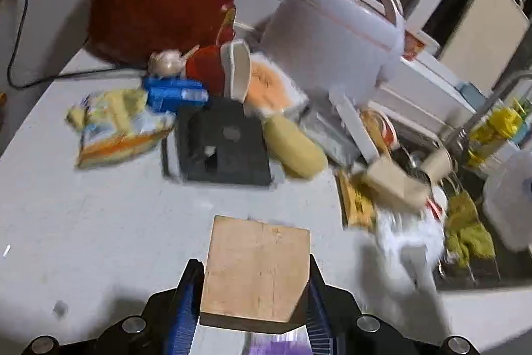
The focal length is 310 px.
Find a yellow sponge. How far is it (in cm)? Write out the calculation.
Pixel: (295, 145)
Edges: (265, 121), (318, 172)
Size in the image = sqrt((318 - 265)^2 + (172 - 121)^2) = 74 px
Real size ≈ 8.7 cm
Depth = focal length * real size / size in the image = 310 * 8.7 / 74 = 36.4 cm
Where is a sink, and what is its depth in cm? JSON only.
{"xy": [498, 262], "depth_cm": 49.6}
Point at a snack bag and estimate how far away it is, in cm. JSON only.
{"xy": [118, 126], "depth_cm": 26.9}
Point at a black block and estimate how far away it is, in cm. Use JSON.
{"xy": [225, 145], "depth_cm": 31.3}
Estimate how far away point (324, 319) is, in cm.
8.2
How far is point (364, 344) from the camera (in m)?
0.071
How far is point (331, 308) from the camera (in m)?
0.085
